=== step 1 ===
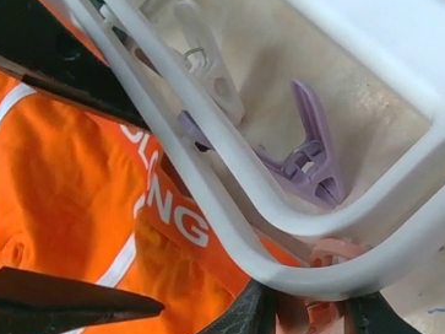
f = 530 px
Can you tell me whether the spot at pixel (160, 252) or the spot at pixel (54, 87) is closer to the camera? the spot at pixel (54, 87)
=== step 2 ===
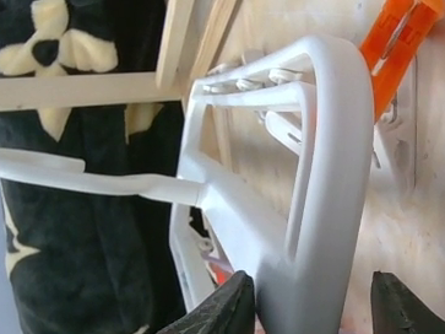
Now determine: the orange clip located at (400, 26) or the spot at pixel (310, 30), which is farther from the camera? the spot at pixel (310, 30)
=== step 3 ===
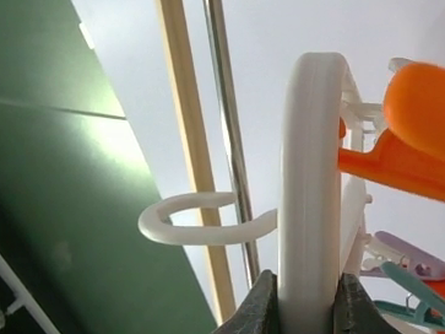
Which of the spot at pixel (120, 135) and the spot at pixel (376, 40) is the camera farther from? the spot at pixel (120, 135)
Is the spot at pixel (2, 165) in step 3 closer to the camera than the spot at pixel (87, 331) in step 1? nope
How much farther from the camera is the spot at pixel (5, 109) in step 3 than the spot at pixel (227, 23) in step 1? 40.9 in
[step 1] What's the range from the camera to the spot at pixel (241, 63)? approximately 9.9 in
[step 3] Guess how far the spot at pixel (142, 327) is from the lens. approximately 64.2 in
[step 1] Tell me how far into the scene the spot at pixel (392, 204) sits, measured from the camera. approximately 4.4 in
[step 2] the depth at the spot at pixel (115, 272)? approximately 20.9 in
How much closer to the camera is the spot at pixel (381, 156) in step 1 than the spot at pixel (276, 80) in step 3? 14.1 in
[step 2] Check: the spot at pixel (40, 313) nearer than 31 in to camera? yep
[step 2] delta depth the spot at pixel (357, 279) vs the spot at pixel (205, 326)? approximately 5.7 in
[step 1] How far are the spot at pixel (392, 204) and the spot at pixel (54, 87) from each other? approximately 4.4 in
